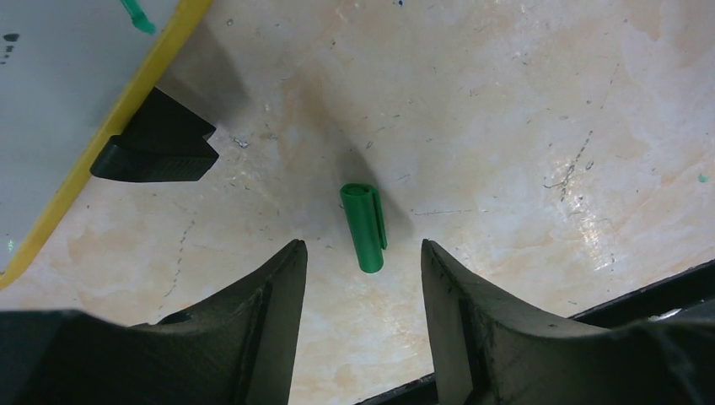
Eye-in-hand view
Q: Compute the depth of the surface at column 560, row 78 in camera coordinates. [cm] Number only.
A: 12.7
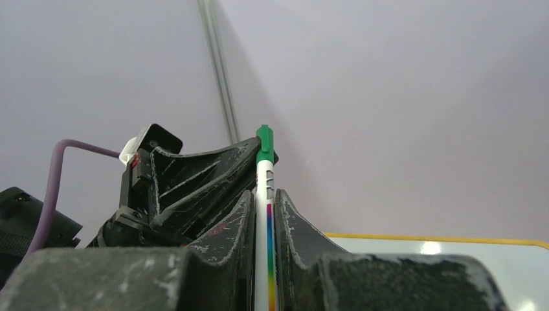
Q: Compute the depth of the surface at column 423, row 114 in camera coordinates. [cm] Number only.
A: 62.6
